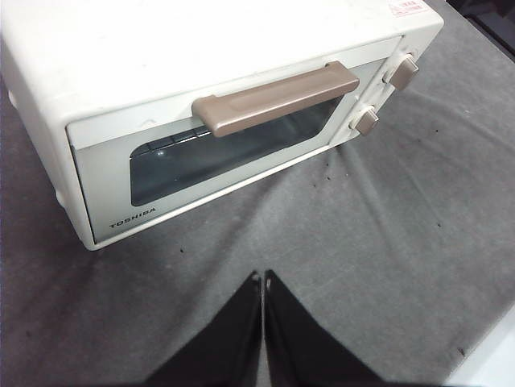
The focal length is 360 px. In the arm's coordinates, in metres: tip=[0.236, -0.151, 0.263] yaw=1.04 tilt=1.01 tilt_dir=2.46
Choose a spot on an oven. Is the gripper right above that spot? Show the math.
Oven: at (200, 48)
Going straight down, the gripper lands at: (201, 385)
Error right in the picture ≈ -0.037 m
Error up in the picture ≈ 0.159 m
Picture right, in the arm's axes = (cos(yaw), sin(yaw)) = (cos(1.04), sin(1.04)) = (0.506, 0.862)
Picture up, in the arm's axes = (-sin(yaw), cos(yaw)) = (-0.862, 0.506)
Move = error right × picture right + error up × picture up = -0.037 × (0.506, 0.862) + 0.159 × (-0.862, 0.506) = (-0.156, 0.049) m
New position = tip + move = (0.236, -0.151) + (-0.156, 0.049) = (0.080, -0.102) m
Distance to move = √((-0.156)² + 0.049²) = 0.164 m
Lined up (within 0.02 m)? 0.164 ≥ 0.02, so no
